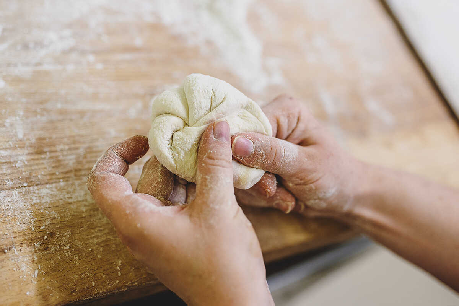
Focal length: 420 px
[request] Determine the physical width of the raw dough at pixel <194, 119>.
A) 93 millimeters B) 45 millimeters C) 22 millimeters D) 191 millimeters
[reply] A
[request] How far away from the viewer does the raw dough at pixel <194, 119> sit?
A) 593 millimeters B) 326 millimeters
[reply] B
